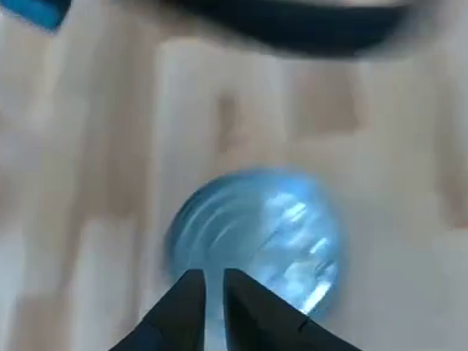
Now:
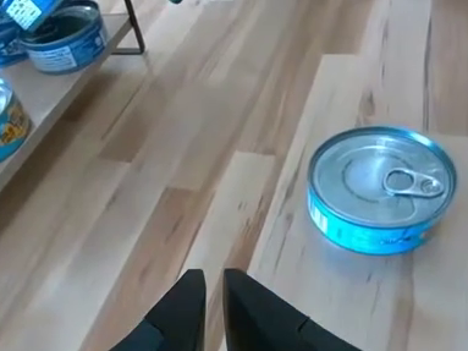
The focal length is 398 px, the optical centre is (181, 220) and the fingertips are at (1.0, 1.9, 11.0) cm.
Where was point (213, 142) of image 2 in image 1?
[55, 216]
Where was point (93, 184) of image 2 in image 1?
out of view
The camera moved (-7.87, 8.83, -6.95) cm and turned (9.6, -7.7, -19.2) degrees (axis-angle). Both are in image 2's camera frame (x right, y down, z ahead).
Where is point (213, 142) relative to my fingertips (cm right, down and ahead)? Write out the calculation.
Same point in image 1: (55, 216)
Lens distortion: small
Without the rotation = (55, 216) rotated by (-9.6, 7.7, 19.2) degrees = (108, 249)
Shift in y = 249 − 142 = 107 px
Pixels from centre = 249 − 220 = 29 px
Depth = (focal length × move down − pixels from centre × move ahead) ÷ shift = (398 × 8.83 − 29 × (-6.95)) ÷ 107 = (3514.34 − (-201.55)) ÷ 107 = 3715.89 ÷ 107 = 34.7 cm
Right of the camera = (x − centre x) × depth ÷ focal length = (213 − 181) × 34.7 ÷ 398 = 2.8 cm
Down from the camera = (y − centre y) × depth ÷ focal length = (142 − 220) × 34.7 ÷ 398 = -6.8 cm
Offset = (right, down, depth) − fingertips = (2.8, -6.8, 34.7) − (1.0, 1.9, 11.0) = (1.8, -8.7, 23.7) cm
Between the fingers? no
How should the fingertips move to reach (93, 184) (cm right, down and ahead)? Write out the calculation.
Same point in image 1: out of view, so can't triangulate
Depth by eye ≈ 35.2 cm
Right of the camera = (x − centre x) × depth ÷ focal length = (93 − 181) × 35.2 ÷ 398 = -7.8 cm
Down from the camera = (y − centre y) × depth ÷ focal length = (184 − 220) × 35.2 ÷ 398 = -3.2 cm
Offset = (right, down, depth) − fingertips = (-7.8, -3.2, 35.2) − (1.0, 1.9, 11.0) = (-8.8, -5.1, 24.2) cm
Between the fingers? no
